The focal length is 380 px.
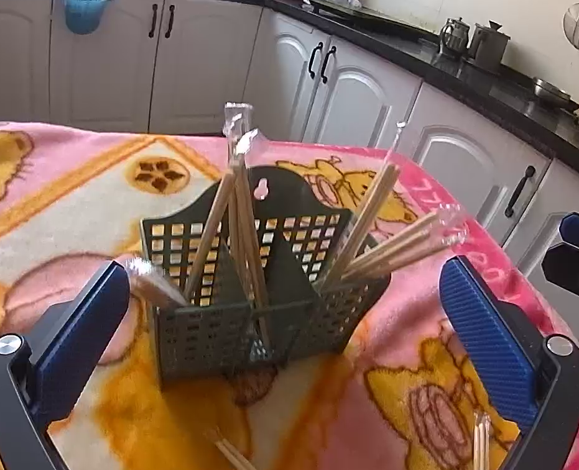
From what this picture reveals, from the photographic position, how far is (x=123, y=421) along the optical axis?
25.1 cm

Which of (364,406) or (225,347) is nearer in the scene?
(225,347)

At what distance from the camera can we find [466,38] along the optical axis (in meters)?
1.097

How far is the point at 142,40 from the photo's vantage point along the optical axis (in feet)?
3.858

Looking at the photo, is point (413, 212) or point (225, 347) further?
point (413, 212)

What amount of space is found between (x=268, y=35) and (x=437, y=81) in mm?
811

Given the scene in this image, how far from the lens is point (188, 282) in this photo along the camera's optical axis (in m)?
0.268

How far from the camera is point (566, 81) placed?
964 mm

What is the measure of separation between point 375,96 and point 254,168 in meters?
0.860

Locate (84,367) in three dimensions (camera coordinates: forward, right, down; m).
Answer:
(0.085, -0.051, 0.037)

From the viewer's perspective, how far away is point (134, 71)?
1244 millimetres

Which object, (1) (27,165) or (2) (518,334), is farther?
(1) (27,165)

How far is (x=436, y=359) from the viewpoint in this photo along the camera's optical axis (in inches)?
14.56

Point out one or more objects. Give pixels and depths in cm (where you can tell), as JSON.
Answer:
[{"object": "pink cartoon blanket", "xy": [43, 226], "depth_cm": 36.9}, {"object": "dark green slotted utensil basket", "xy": [260, 313], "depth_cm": 25.8}, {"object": "black counter", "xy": [499, 82]}]

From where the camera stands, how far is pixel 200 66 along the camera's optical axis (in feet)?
4.512

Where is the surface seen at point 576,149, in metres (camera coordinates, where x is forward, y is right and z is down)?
(0.582, 0.564, -0.134)

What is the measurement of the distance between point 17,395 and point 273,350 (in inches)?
10.58

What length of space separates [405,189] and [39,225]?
0.566m
